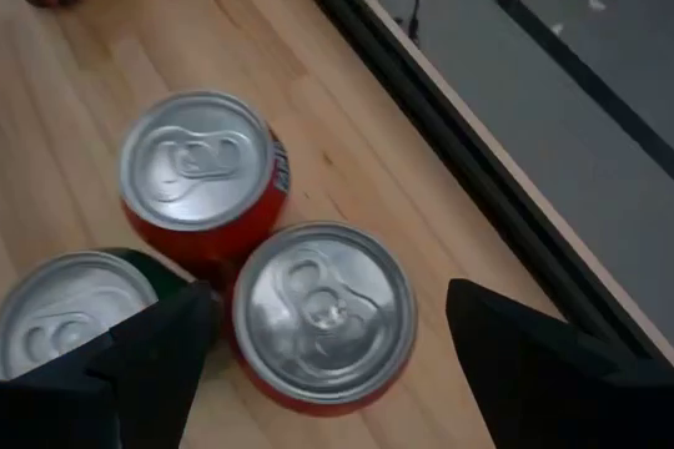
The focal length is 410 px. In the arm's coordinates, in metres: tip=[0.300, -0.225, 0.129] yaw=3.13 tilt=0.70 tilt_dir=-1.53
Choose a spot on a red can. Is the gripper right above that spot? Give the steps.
Red can: pixel (318, 312)
Where the gripper would land: (319, 306)
Error right in the image ≈ -0.001 m
Error up in the image ≈ -0.002 m
Image right, in the arm's axes = (cos(yaw), sin(yaw)) = (cos(3.13), sin(3.13)) = (-1.000, 0.012)
Image up, in the arm's axes = (-sin(yaw), cos(yaw)) = (-0.012, -1.000)
Move = error right × image right + error up × image up = -0.001 × (-1.000, 0.012) + (-0.002) × (-0.012, -1.000) = (0.001, 0.002) m
Target = tip + move = (0.300, -0.225) + (0.001, 0.002) = (0.301, -0.223) m
Length of the move = √(0.001² + 0.002²) = 0.002 m
Lined up (within 0.02 m)? 0.002 < 0.02, so yes
